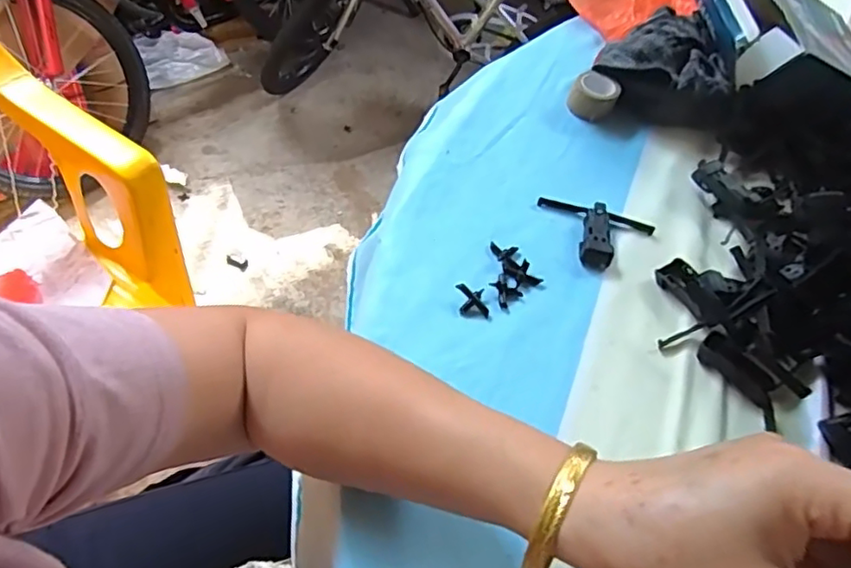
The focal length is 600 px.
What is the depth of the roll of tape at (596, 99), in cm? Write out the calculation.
Edges: (603, 74), (581, 119)
Actual span ~ 4.3 cm
Span in pixels = sqrt((603 - 581)**2 + (119 - 74)**2) = 50 px
Distance = focal length * actual span / span in pixels = 600 * 4.3 / 50 = 51.6 cm
